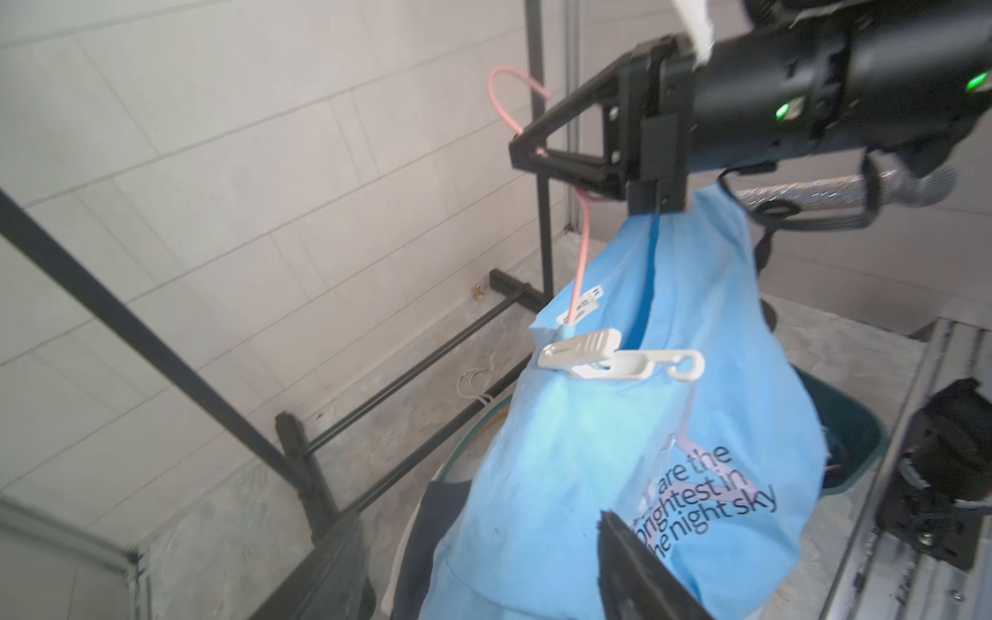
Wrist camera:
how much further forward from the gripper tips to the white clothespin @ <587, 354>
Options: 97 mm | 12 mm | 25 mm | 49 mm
97 mm
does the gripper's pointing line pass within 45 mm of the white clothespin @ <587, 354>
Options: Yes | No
No
